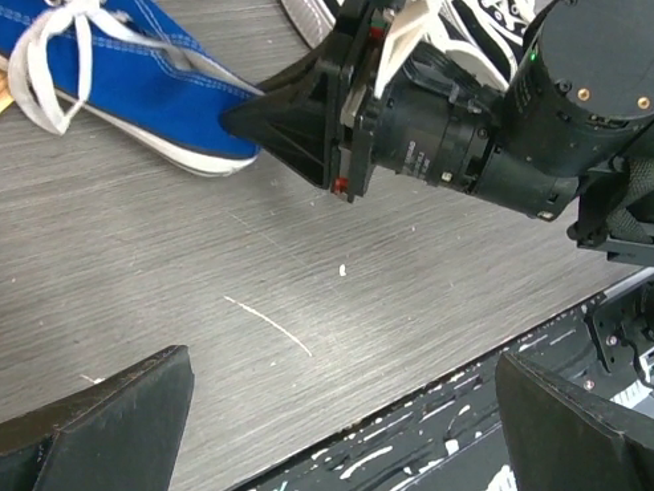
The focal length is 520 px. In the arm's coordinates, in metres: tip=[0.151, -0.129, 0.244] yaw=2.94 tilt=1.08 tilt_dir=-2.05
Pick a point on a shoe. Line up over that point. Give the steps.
Shoe: pixel (94, 45)
Going straight down, the gripper lands at: (189, 362)
Offset right in the image ~ -0.072 m
Offset up in the image ~ 0.176 m
Image right, in the arm's axes = (cos(yaw), sin(yaw)) = (cos(2.94), sin(2.94)) = (-0.980, 0.200)
Image up, in the arm's axes = (-sin(yaw), cos(yaw)) = (-0.200, -0.980)
Move = offset right * image right + offset up * image up = -0.072 * (-0.980, 0.200) + 0.176 * (-0.200, -0.980) = (0.035, -0.187) m
Goal = tip + move = (0.151, -0.129) + (0.035, -0.187) = (0.186, -0.316) m
Distance to move = sqrt(0.035**2 + (-0.187)**2) = 0.190 m
Lined up before moving (within 0.02 m)? 0.190 >= 0.02, so no
